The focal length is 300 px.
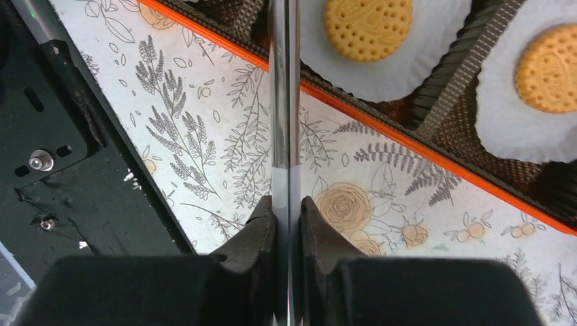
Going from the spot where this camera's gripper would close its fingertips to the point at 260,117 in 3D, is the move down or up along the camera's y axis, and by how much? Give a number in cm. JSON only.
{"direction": "up", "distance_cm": 5.0}

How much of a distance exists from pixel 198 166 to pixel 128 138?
51 millimetres

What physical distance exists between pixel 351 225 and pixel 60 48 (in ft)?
0.735

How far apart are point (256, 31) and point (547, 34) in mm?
162

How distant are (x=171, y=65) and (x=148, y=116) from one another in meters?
0.037

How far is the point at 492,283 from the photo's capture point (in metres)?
0.031

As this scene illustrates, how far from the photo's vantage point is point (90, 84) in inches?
7.46

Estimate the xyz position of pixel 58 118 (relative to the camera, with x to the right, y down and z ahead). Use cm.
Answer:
(-15.0, -3.1, 18.7)

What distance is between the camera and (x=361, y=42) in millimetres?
161

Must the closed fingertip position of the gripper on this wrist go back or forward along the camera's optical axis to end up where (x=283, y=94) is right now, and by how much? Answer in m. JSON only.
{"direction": "back", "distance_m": 0.032}

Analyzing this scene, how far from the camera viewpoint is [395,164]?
199 mm

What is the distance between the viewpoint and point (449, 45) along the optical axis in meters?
0.156

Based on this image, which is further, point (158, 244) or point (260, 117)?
point (158, 244)

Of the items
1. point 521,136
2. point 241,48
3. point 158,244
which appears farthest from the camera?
point 158,244

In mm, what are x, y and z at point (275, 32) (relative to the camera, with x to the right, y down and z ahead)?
(-6, -50, 110)

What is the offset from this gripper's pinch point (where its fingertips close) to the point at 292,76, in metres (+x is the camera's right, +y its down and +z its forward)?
(0.001, -0.054, -0.033)

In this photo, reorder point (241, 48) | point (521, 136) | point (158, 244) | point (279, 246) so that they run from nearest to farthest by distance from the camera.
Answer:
point (279, 246)
point (241, 48)
point (521, 136)
point (158, 244)

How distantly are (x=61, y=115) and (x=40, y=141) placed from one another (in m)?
0.025

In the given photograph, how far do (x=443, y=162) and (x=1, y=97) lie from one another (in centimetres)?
26.5

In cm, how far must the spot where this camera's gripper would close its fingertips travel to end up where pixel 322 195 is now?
6.2

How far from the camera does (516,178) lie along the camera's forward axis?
0.617 feet

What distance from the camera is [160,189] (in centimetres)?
20.8

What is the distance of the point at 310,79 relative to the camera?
13.6 cm

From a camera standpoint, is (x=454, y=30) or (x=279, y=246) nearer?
(x=279, y=246)

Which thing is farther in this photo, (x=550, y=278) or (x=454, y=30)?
(x=550, y=278)

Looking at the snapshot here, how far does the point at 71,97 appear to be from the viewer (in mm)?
190

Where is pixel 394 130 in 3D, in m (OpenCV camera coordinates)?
(0.048, -0.017, 0.138)
